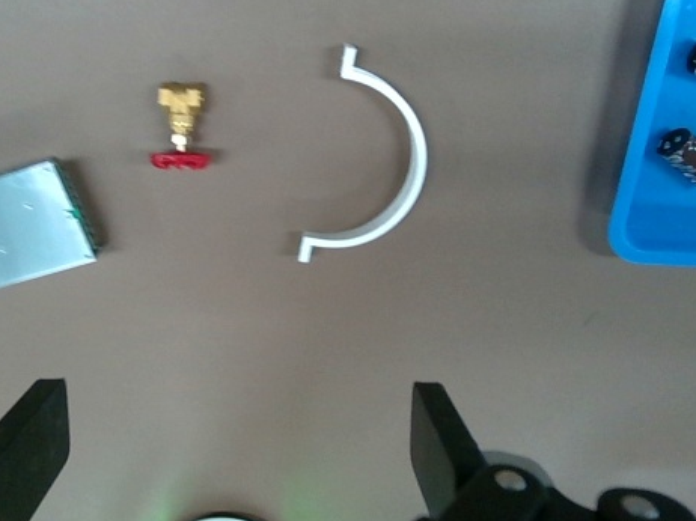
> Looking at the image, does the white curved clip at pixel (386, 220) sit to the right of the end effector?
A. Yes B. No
A
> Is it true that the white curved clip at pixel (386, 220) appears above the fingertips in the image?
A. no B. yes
B
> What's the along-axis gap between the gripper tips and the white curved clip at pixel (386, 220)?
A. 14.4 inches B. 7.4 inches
A
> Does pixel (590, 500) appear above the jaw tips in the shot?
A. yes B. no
B
